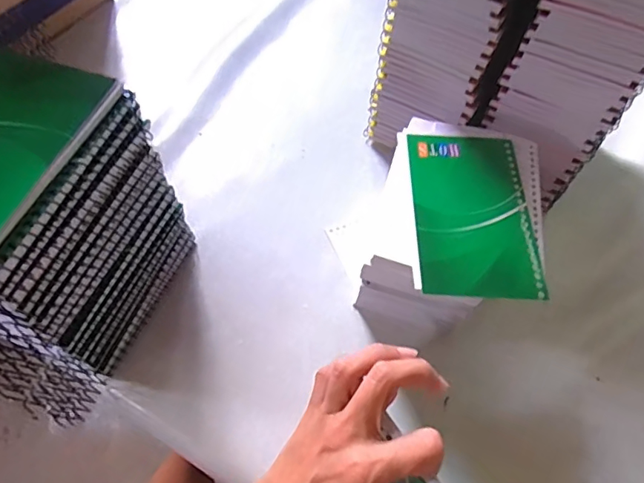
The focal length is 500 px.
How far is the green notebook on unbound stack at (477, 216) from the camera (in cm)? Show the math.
Opposite edges: (477, 136), (477, 297)
True size: about 10.9 cm
Apparent size = 297 - 136 = 161 px
Depth = focal length * true size / apparent size = 500 * 10.9 / 161 = 33.9 cm
